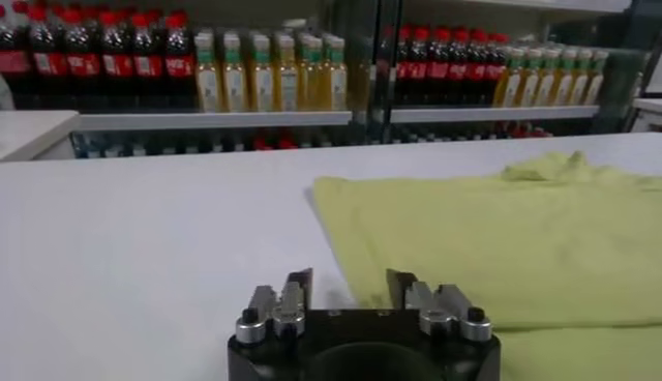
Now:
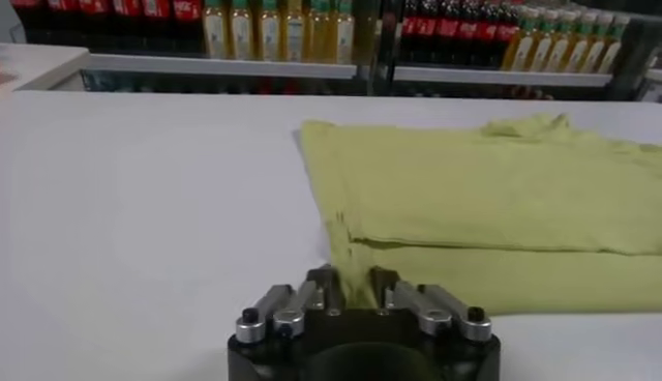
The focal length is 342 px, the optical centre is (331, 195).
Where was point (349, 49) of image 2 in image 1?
[343, 95]
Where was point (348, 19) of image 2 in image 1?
[340, 67]
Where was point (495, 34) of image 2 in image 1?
[484, 74]
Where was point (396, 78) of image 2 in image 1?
[393, 121]
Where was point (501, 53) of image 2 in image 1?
[491, 91]
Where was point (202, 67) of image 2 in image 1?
[195, 122]
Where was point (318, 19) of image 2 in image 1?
[311, 68]
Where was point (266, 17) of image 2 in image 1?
[259, 69]
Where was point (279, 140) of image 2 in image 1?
[292, 201]
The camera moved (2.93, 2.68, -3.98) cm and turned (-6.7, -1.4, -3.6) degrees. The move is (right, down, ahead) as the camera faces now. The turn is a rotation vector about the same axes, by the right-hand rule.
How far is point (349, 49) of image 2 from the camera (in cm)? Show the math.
Same point in image 1: (343, 95)
Lens distortion: small
With the camera's turn undone = (343, 95) rotated by (6.7, 1.4, 3.6) degrees = (360, 51)
Parallax in x = 360 - 349 = 11 px
Pixels from centre = 360 - 331 = 29 px
Depth = (focal length * move right - pixels from centre * move ahead) / parallax = (342 * 2.93 - 29 * (-3.98)) / 11 = (1002.06 - (-115.42)) / 11 = 1117.48 / 11 = 101.6 cm
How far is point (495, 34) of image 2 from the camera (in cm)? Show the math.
Same point in image 1: (484, 74)
Lens distortion: small
With the camera's turn undone = (484, 74) rotated by (6.7, 1.4, 3.6) degrees = (511, 36)
Parallax in x = 511 - 495 = 16 px
Pixels from centre = 511 - 331 = 180 px
Depth = (focal length * move right - pixels from centre * move ahead) / parallax = (342 * 2.93 - 180 * (-3.98)) / 16 = (1002.06 - (-716.4)) / 16 = 1718.46 / 16 = 107.4 cm
